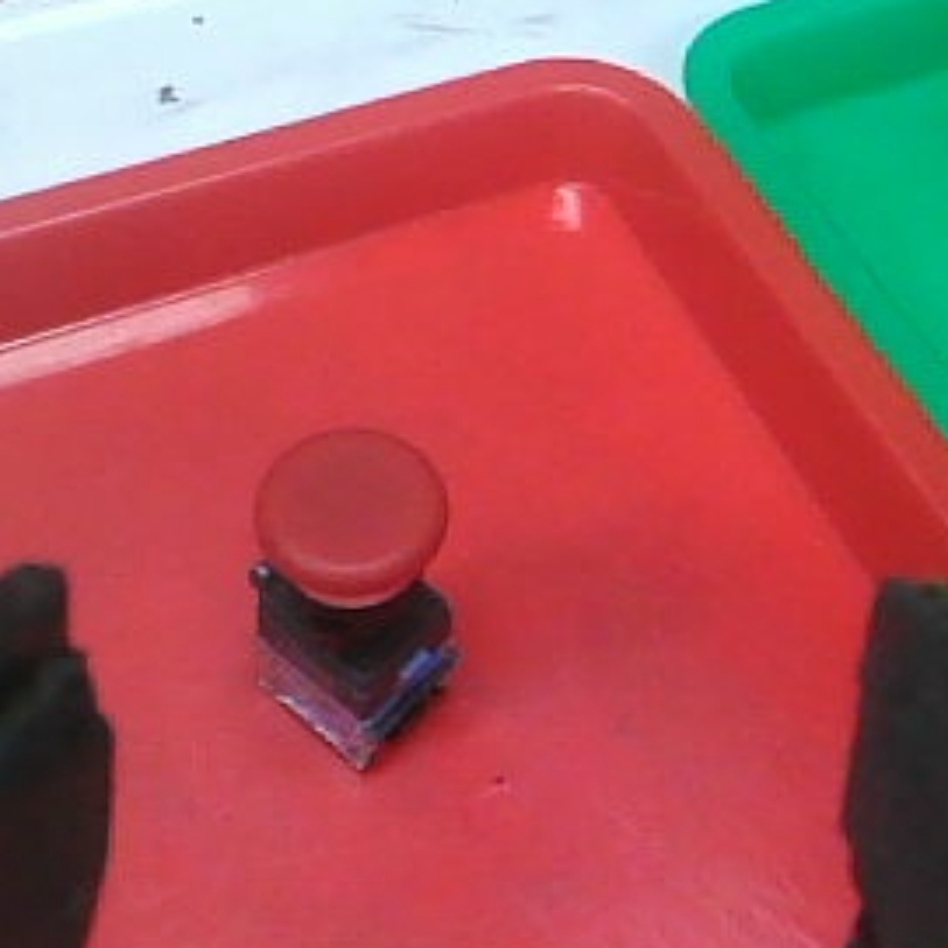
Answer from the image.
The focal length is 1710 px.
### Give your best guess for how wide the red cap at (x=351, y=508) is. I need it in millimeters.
About 37 millimeters.

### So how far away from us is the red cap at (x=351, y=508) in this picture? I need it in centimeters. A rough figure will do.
About 33 centimeters.

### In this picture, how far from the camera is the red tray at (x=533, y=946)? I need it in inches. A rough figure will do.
About 14 inches.

